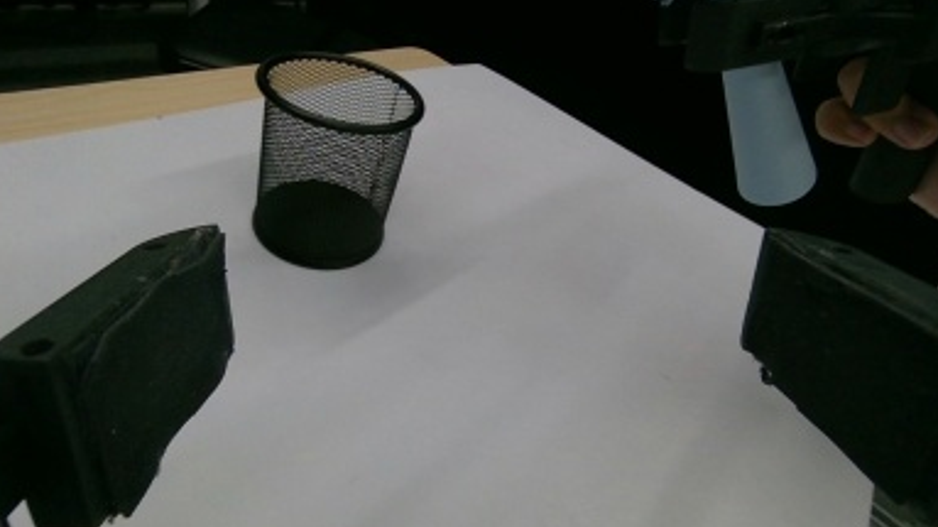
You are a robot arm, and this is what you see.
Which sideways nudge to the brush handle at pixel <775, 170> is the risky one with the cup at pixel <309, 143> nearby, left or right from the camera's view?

left

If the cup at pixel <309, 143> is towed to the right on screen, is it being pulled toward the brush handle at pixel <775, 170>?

yes

